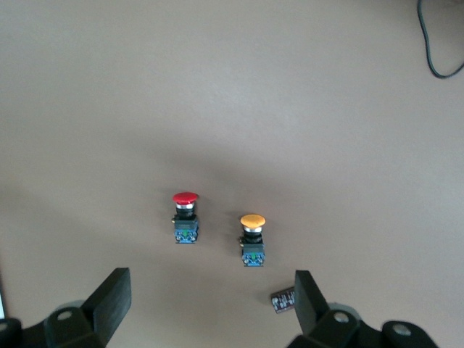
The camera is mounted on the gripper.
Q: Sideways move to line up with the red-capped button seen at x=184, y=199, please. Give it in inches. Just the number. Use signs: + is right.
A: -2.5
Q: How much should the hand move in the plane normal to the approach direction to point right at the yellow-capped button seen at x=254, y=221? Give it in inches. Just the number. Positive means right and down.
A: [1.8, 1.8]
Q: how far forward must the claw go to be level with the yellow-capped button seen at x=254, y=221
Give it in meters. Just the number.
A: 0.276
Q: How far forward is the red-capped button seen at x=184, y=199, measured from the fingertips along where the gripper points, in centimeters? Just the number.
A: 27.5
